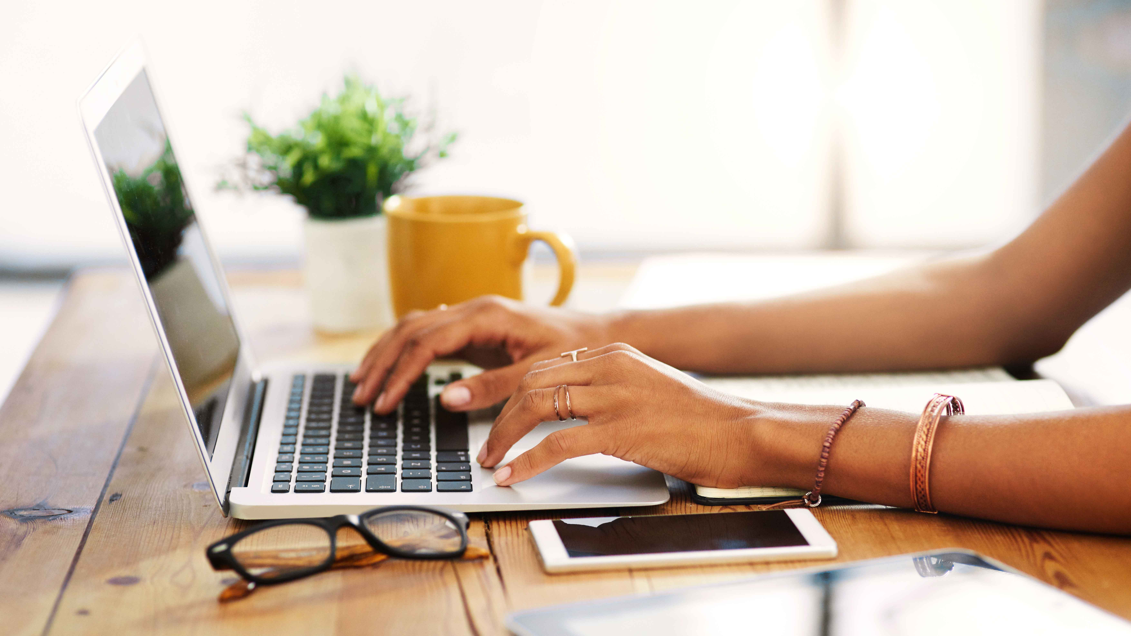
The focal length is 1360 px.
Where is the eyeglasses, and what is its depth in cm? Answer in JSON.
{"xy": [320, 542], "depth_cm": 62.2}
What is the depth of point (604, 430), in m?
0.685
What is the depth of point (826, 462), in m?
0.672
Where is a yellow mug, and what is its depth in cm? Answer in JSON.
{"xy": [463, 250], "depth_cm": 91.7}
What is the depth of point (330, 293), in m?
0.982
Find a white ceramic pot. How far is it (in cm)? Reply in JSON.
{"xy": [347, 273], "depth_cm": 97.6}
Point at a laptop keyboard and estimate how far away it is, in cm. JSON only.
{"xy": [369, 442], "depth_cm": 74.2}
